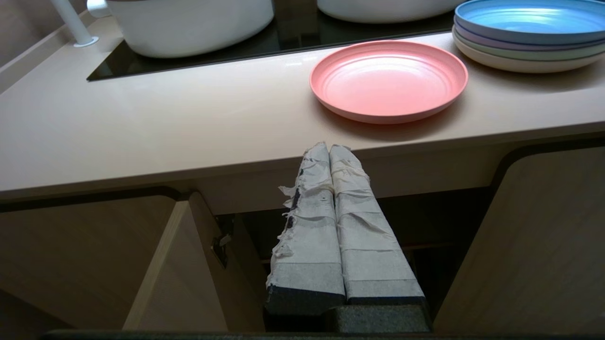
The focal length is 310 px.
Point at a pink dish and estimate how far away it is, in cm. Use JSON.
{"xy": [388, 79], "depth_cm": 44.2}
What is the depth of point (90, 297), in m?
0.61
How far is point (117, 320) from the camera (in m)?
0.69
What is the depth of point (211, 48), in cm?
57.1
